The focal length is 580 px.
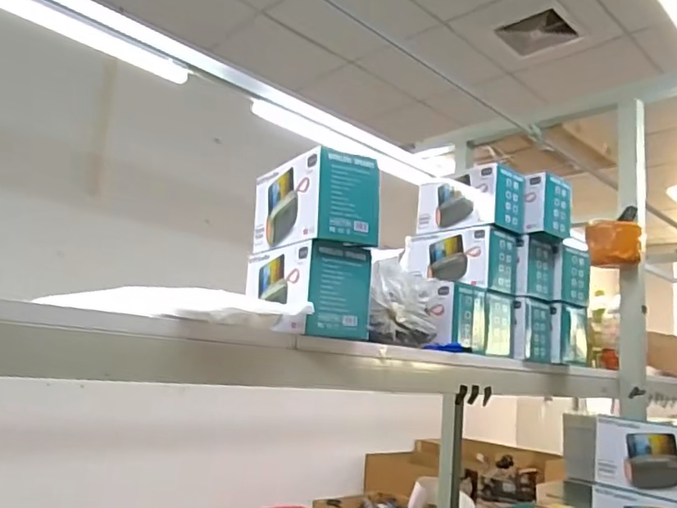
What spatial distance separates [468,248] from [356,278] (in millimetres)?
367

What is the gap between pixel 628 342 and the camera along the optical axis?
49.01 inches

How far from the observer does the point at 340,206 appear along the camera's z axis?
64.9 centimetres

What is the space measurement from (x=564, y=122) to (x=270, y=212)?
41.55 inches

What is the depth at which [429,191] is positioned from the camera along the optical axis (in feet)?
3.517

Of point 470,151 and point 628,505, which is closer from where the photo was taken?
point 628,505

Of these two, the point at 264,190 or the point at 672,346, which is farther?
the point at 672,346

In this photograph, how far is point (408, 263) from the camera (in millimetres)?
1090

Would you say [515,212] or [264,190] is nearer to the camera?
[264,190]

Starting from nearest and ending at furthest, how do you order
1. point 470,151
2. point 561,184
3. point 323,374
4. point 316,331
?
point 316,331, point 323,374, point 561,184, point 470,151

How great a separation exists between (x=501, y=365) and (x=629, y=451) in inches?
9.95

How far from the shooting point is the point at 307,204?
65.9cm

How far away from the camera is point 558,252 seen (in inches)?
41.09

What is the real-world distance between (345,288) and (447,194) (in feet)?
1.468

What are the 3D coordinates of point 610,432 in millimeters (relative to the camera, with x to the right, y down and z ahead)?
(444, 291, 947)

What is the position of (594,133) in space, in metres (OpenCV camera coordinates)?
(0.771, -0.364, 1.743)

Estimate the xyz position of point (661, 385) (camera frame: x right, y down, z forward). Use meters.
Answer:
(0.890, 0.362, 1.595)

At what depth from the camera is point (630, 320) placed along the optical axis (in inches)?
49.21

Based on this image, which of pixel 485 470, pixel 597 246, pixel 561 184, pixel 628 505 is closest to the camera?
pixel 628 505

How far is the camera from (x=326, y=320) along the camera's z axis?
2.094 ft

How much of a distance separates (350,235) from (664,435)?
62.2 cm

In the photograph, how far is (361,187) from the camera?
0.666 meters

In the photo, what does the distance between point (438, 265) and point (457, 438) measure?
27.82 inches
